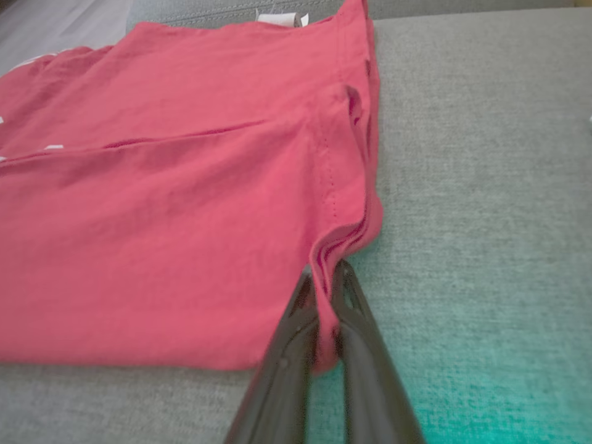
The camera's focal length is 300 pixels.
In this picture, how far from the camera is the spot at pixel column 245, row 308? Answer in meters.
approximately 0.094 m
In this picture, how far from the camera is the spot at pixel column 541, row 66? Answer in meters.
approximately 0.138 m
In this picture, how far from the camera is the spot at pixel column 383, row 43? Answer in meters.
approximately 0.180 m
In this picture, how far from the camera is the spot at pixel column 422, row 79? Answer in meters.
approximately 0.147 m
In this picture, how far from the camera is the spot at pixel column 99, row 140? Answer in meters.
approximately 0.156 m
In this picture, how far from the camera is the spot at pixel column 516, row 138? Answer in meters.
approximately 0.113 m
